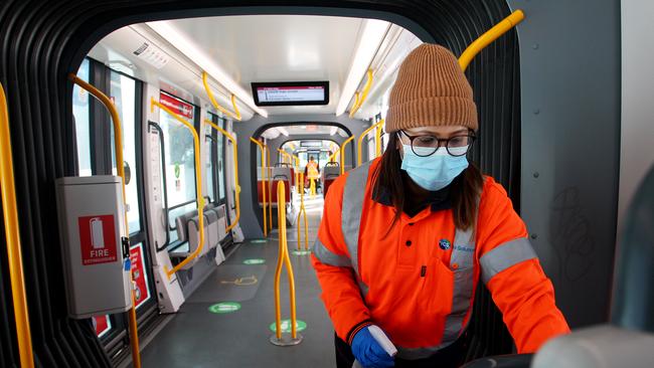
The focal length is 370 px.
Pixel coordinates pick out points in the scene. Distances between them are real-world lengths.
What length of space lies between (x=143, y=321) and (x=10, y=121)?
289 centimetres

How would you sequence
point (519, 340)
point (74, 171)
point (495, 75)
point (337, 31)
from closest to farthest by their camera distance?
1. point (519, 340)
2. point (495, 75)
3. point (74, 171)
4. point (337, 31)

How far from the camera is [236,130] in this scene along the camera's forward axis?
26.1 ft

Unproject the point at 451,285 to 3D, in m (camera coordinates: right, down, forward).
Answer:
(0.41, 0.34, 1.24)

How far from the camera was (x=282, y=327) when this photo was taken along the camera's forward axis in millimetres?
3930

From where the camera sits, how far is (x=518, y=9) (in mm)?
1347

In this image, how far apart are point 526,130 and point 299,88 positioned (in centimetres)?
392

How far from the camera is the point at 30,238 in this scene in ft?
6.06

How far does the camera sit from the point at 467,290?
1277 mm

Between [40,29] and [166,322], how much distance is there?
328 cm

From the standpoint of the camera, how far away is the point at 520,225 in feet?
3.88

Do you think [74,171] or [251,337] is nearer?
[74,171]

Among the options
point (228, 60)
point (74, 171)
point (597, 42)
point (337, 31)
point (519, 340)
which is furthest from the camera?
point (228, 60)

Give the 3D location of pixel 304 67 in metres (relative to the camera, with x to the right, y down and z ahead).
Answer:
(-0.26, -1.34, 4.29)

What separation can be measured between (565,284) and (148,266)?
167 inches

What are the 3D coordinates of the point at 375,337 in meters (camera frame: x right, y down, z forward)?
(0.16, 0.50, 1.21)

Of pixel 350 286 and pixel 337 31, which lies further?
pixel 337 31

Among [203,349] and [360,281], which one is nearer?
[360,281]

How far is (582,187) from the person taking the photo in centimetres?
132

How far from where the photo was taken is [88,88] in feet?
6.98

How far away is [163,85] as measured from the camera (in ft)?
14.5

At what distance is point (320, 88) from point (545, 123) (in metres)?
3.91

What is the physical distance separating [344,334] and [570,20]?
1.36 m
